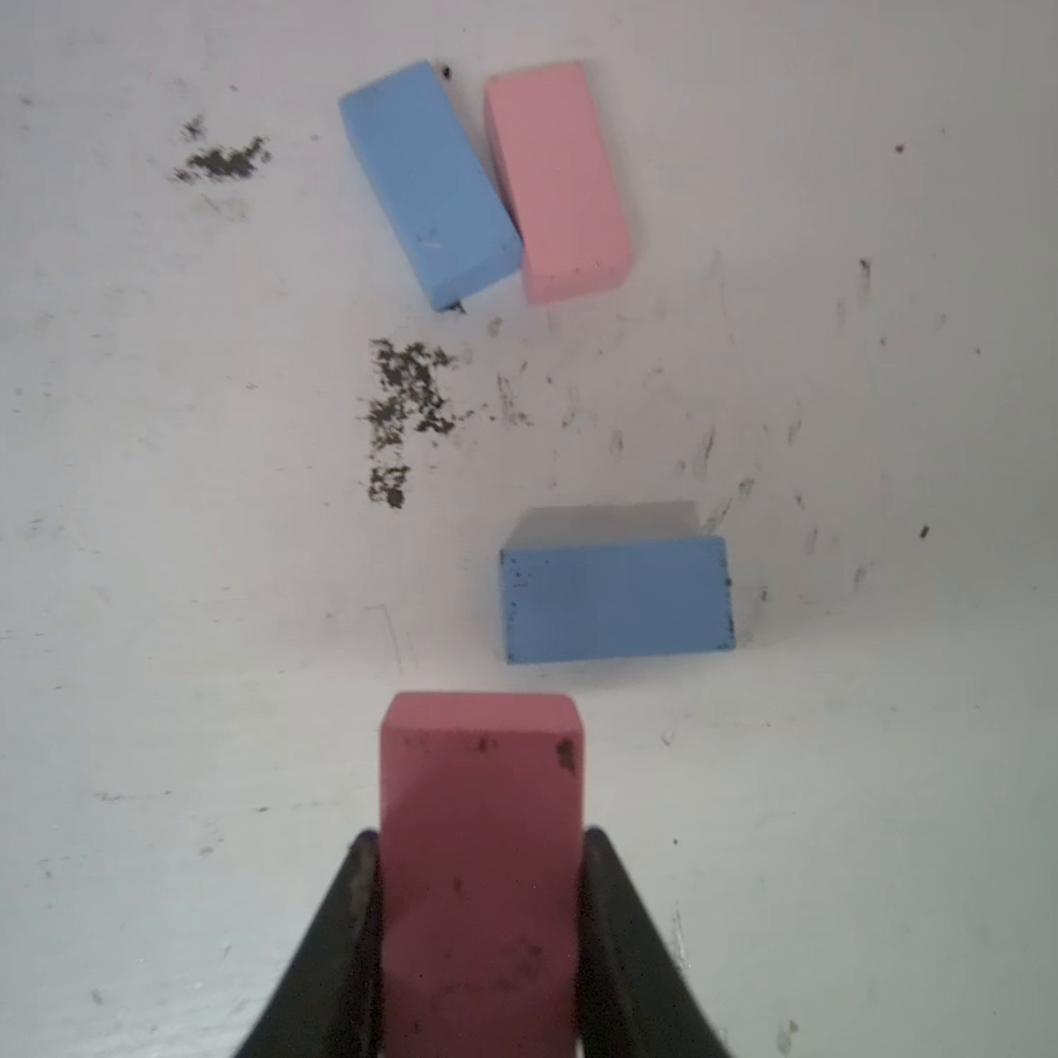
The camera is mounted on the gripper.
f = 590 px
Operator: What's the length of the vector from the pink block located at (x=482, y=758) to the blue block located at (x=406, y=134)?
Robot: 16.2 centimeters
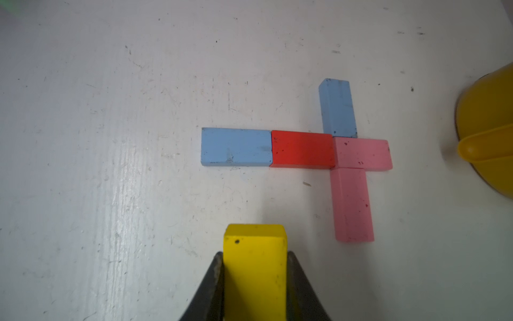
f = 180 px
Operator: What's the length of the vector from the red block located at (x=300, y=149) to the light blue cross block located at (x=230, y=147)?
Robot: 6.3 centimeters
